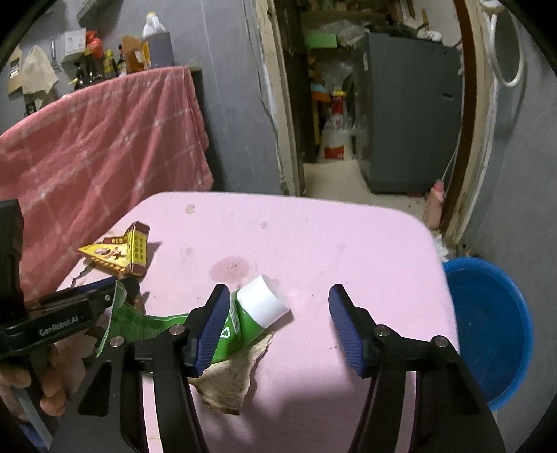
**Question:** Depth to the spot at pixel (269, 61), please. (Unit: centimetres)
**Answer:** 47.7 cm

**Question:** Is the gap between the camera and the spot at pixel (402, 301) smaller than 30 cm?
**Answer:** yes

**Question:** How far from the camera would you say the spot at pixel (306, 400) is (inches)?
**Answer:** 3.9 in

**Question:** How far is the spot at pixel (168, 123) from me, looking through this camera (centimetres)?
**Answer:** 43.4 cm

